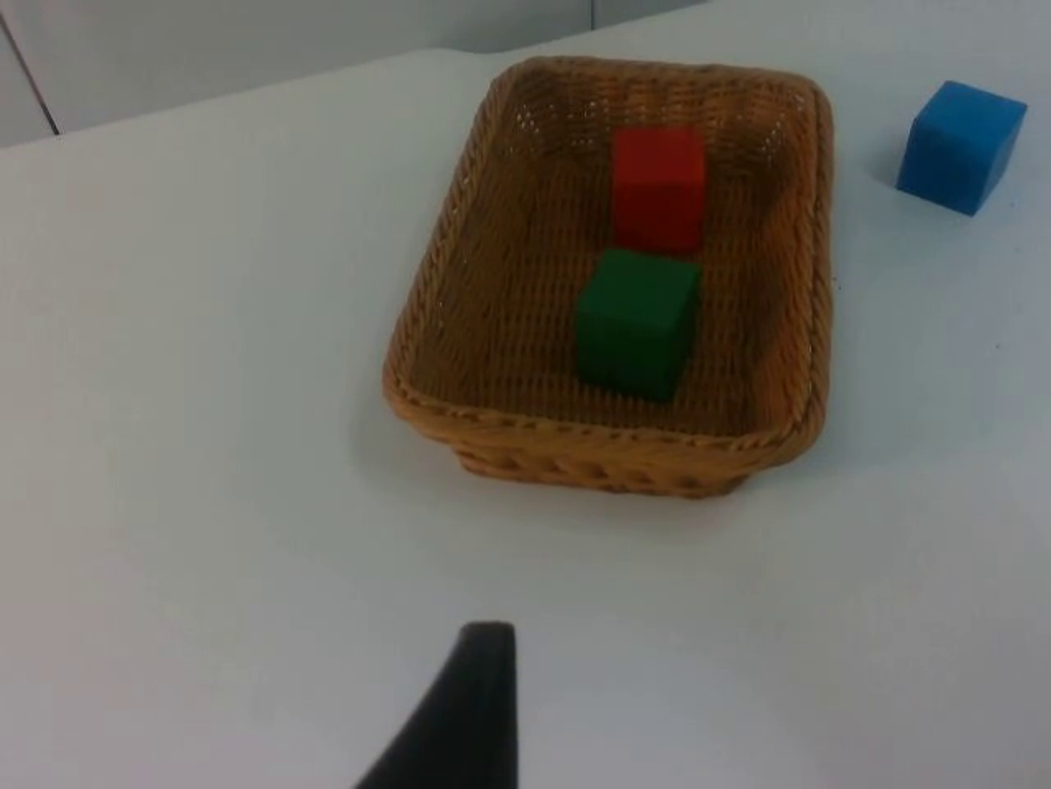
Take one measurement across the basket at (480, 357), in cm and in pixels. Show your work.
Real span ≈ 19.4 cm
Edge pixels: (423, 259), (829, 291)
Span in pixels = √((829 − 423)² + (291 − 259)²) = 407 px
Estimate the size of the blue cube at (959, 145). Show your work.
Real span ≈ 6.6 cm
Edge pixels: (939, 204), (978, 91)
Span in pixels = √((978 − 939)² + (204 − 91)²) = 120 px
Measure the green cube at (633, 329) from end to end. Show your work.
Real span ≈ 6.8 cm
Edge pixels: (622, 392), (647, 255)
Span in pixels = √((647 − 622)² + (392 − 255)²) = 139 px
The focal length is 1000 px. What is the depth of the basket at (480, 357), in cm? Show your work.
Depth = focal length × real span ÷ span in pixels = 1000 × 19.4 ÷ 407 = 47.7 cm
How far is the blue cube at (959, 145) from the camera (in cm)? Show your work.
Depth = focal length × real span ÷ span in pixels = 1000 × 6.6 ÷ 120 = 55.0 cm
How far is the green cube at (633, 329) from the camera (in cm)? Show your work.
Depth = focal length × real span ÷ span in pixels = 1000 × 6.8 ÷ 139 = 48.9 cm
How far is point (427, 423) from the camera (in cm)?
43.1
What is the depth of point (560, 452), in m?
0.425
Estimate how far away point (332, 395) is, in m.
0.527
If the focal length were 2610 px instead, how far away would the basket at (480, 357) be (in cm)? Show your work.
Depth = focal length × real span ÷ span in pixels = 2610 × 19.4 ÷ 407 = 124.4 cm
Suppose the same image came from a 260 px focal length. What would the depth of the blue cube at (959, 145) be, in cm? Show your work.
Depth = focal length × real span ÷ span in pixels = 260 × 6.6 ÷ 120 = 14.3 cm
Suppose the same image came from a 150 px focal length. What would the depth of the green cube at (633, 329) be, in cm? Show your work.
Depth = focal length × real span ÷ span in pixels = 150 × 6.8 ÷ 139 = 7.3 cm
